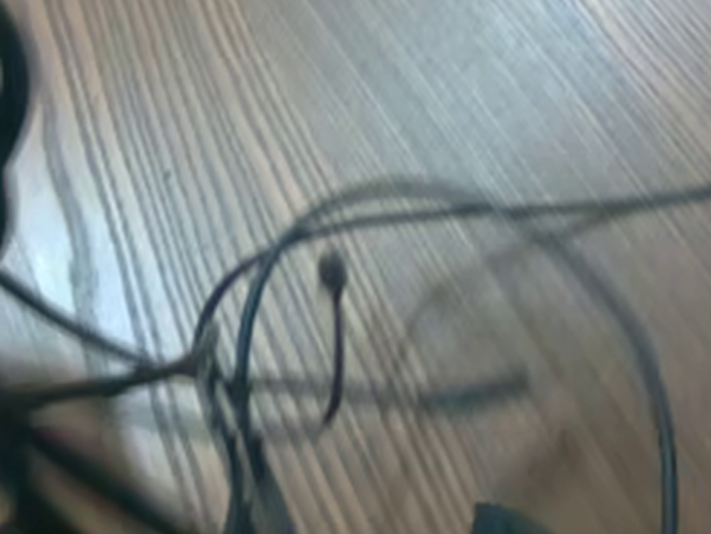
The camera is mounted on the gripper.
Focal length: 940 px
the spot at pixel (274,166) depth (mm)	411
distance from camera to the spot at pixel (117,454) (mm)	406
the spot at pixel (578,105) to the spot at pixel (651,300) straight line (mm)	80
